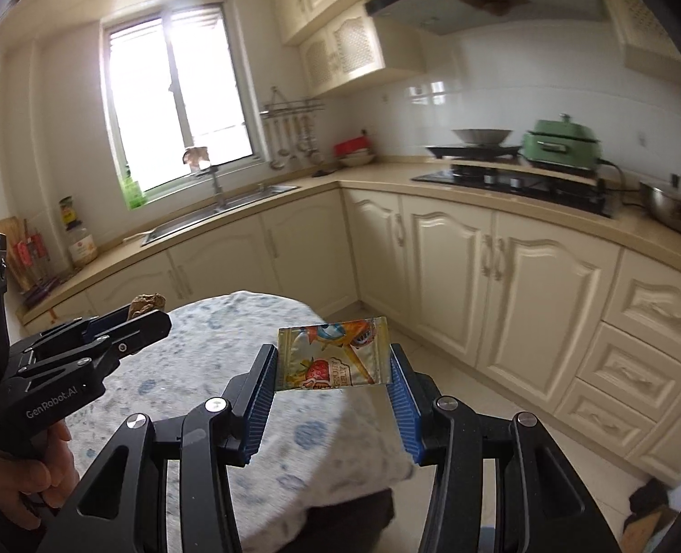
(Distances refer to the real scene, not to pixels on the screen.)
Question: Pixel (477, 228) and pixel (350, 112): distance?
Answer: 140.7 cm

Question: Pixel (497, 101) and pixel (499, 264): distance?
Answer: 78.5 cm

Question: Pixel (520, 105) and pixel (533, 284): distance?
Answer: 79.2 cm

